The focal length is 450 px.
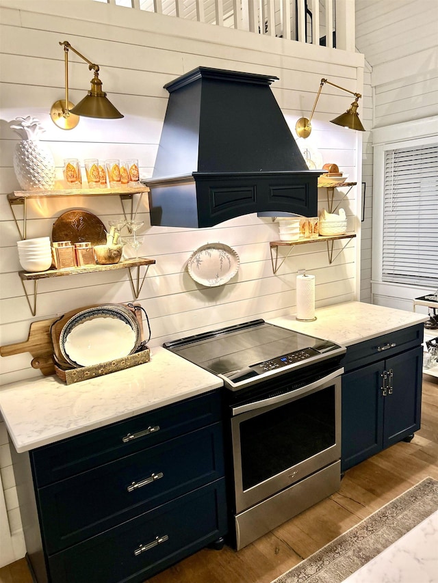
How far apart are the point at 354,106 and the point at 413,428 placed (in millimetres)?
2122

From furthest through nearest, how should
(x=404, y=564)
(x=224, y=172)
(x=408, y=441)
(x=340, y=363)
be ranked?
(x=408, y=441) → (x=340, y=363) → (x=224, y=172) → (x=404, y=564)

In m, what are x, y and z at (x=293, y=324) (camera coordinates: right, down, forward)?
(0.47, 0.21, 2.79)

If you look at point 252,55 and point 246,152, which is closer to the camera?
point 246,152

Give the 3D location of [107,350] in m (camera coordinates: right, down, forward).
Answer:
(-0.55, 0.29, 2.18)

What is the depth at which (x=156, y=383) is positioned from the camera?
78.3 inches

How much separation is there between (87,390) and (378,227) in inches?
148

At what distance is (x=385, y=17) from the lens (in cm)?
412

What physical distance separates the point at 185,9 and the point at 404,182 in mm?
2801

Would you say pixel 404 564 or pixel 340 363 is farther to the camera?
pixel 340 363

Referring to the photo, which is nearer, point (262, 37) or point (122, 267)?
point (122, 267)

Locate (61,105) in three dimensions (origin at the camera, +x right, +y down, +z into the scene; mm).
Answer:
(-710, -841, 2020)

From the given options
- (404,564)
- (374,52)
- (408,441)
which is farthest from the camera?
(374,52)

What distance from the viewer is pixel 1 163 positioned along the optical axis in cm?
193

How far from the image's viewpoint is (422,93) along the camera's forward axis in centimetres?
410

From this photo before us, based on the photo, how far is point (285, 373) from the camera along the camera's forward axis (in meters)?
2.14

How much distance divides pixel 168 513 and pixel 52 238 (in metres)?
1.34

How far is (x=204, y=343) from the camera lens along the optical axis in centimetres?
252

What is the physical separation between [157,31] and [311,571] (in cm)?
269

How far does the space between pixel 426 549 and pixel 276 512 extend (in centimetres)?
162

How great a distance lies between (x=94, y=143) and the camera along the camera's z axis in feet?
7.07

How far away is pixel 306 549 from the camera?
215 cm

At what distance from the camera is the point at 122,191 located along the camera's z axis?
2070mm
